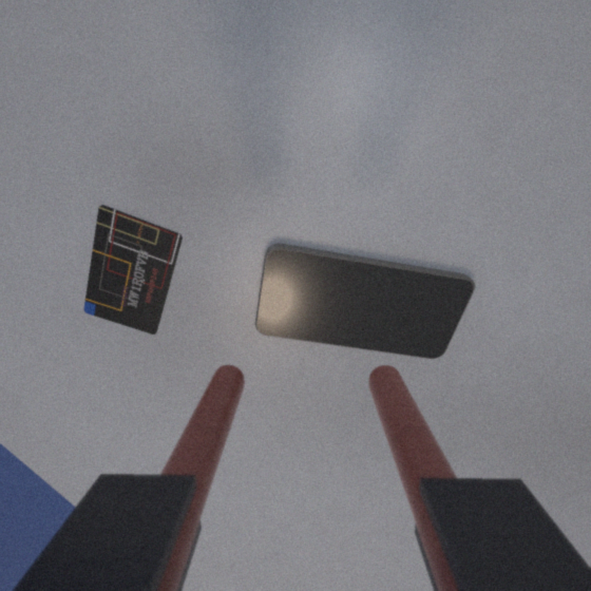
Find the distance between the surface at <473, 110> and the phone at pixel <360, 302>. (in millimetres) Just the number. 131
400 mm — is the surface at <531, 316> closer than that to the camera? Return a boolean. true
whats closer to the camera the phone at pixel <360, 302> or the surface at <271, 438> phone at pixel <360, 302>
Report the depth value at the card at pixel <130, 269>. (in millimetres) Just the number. 233
